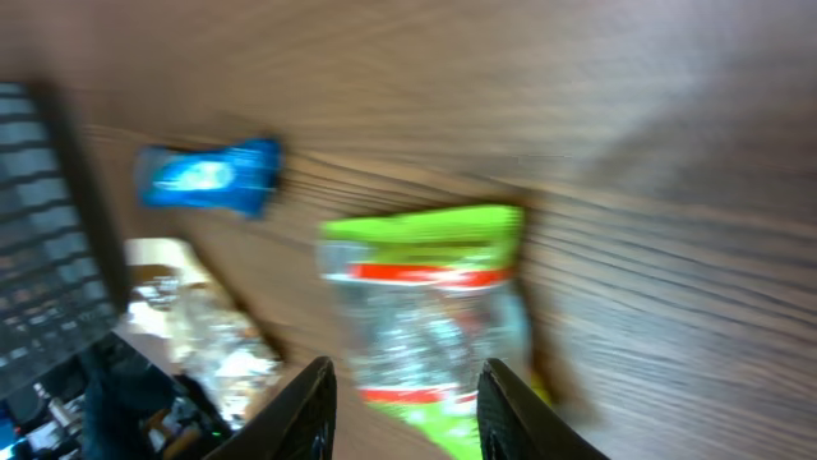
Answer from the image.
After going 82mm forward, am I still short of the blue snack packet? Answer in JSON.
Answer: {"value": true}
Is the blue snack packet further left than the gripper is? Answer in JSON.
Answer: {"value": true}
